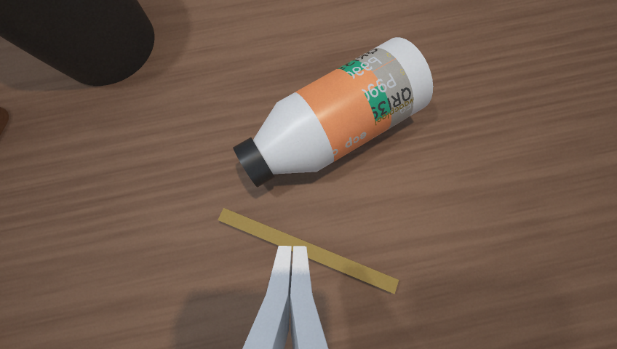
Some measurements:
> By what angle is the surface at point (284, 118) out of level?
30 deg
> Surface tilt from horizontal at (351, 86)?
2 deg
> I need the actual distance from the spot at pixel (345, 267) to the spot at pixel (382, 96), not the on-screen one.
10.9cm
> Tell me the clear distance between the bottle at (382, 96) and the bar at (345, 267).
2.4cm
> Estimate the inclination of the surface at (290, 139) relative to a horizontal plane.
32 deg
